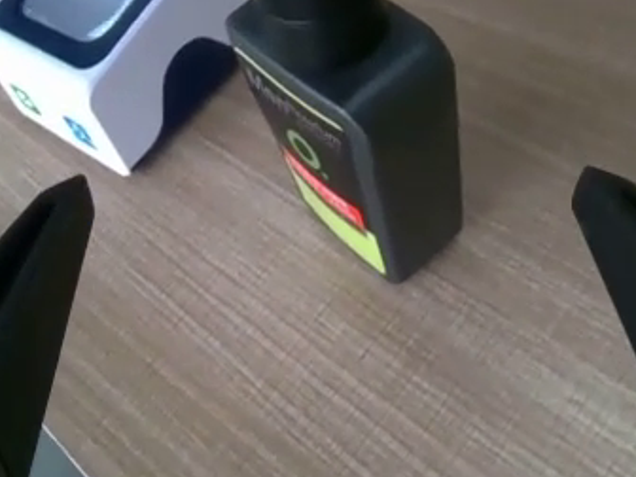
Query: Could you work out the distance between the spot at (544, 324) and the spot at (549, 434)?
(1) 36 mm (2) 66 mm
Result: (1)
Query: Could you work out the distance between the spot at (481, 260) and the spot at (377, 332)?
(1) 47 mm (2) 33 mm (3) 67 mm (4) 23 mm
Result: (1)
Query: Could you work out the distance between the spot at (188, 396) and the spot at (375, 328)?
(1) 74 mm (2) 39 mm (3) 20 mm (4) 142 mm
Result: (1)
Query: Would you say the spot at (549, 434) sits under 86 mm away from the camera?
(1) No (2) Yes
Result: (1)
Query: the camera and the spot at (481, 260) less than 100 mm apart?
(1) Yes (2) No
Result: (2)
